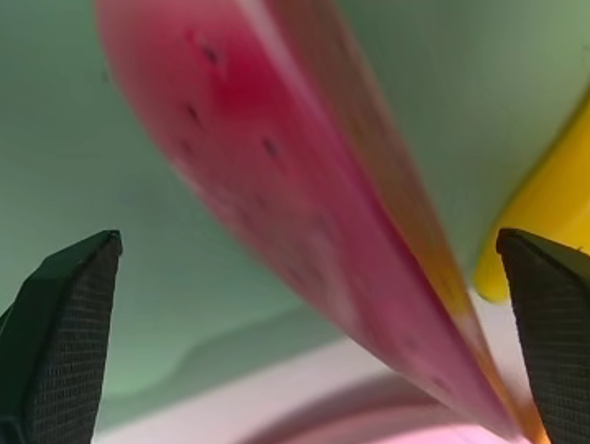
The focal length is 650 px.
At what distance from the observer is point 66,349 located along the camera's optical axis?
0.320ft

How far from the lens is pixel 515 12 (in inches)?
6.59

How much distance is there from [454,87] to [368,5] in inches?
1.43

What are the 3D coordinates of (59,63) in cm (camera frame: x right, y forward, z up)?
(-4.8, 12.9, 3.2)

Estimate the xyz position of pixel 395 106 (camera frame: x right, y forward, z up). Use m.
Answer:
(0.026, 0.168, 0.030)

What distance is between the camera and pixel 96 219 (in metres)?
0.150

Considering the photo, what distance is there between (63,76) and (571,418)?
0.366ft

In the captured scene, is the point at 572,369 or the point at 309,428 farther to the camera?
the point at 309,428

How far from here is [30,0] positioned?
12.1 centimetres

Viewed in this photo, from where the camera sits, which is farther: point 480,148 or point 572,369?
point 480,148

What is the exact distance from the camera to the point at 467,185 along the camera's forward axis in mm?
193

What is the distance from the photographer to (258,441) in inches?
8.61

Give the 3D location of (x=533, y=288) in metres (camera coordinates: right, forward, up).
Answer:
(0.042, 0.116, -0.012)

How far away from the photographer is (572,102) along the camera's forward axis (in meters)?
0.192

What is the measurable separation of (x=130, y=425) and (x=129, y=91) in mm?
106

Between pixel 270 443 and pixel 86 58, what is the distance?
147 mm

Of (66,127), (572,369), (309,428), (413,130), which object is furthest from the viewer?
(309,428)

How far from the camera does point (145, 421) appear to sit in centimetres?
19.2

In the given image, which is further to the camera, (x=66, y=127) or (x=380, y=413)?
(x=380, y=413)

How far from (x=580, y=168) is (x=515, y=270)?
0.287ft

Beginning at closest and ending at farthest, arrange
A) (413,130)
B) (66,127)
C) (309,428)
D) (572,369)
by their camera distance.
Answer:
(572,369) < (66,127) < (413,130) < (309,428)

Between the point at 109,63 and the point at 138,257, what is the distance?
0.164ft

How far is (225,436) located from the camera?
0.210 metres
